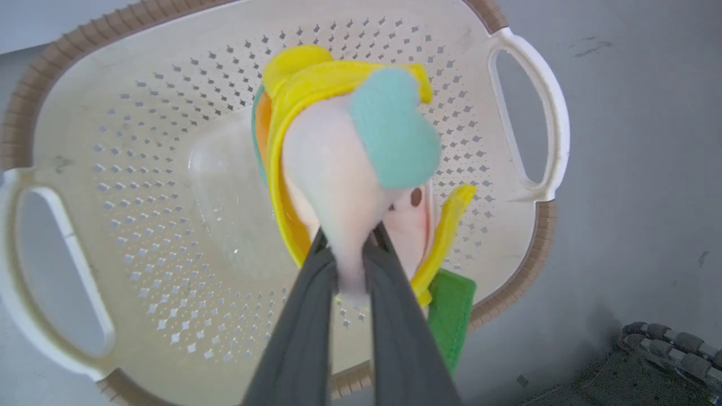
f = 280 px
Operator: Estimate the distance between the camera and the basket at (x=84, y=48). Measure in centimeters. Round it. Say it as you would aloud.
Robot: fourteen centimetres
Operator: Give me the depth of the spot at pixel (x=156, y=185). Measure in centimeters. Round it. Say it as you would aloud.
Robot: twenty-four centimetres
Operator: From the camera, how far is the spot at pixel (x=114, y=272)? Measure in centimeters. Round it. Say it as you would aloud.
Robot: eighteen centimetres
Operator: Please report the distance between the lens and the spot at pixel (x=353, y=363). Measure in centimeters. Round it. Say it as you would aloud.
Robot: eighteen centimetres
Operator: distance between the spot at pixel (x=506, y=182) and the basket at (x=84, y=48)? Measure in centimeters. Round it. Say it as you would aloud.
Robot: twenty-eight centimetres
